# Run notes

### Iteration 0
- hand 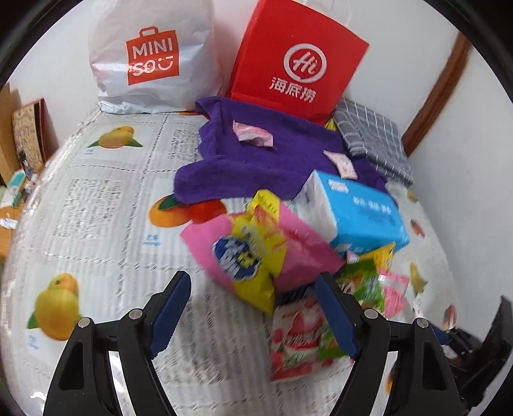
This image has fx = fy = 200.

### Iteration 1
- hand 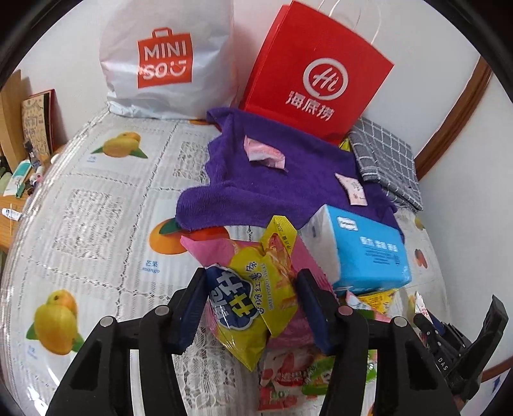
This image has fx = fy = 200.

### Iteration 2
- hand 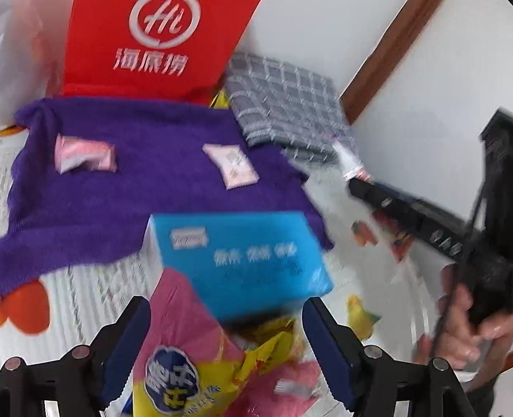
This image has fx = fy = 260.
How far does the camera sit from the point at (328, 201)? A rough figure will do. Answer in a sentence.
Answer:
It's 43 cm away.
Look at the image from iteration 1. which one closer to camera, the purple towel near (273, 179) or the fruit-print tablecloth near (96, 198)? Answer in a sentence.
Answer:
The fruit-print tablecloth sits closer.
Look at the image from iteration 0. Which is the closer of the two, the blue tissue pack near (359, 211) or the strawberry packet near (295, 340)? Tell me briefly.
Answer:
The strawberry packet, it seems.
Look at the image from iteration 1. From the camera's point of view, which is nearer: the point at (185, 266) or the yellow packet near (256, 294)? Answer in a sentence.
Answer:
That's the yellow packet near (256, 294).
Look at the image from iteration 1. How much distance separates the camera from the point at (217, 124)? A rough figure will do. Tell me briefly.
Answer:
Somewhere near 32 cm.
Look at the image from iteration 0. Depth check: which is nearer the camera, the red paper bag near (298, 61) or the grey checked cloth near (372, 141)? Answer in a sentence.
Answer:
The red paper bag is closer to the camera.
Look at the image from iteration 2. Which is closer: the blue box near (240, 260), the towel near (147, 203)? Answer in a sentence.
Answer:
Pretty sure it's the blue box.
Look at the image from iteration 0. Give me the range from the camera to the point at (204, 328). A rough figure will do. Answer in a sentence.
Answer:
That's 14 cm.
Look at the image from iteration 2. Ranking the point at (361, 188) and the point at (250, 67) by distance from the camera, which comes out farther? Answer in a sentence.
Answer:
It's the point at (250, 67).
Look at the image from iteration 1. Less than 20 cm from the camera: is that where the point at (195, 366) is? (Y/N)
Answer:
Y
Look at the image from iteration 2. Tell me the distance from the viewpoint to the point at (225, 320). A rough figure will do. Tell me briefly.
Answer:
Roughly 16 cm.
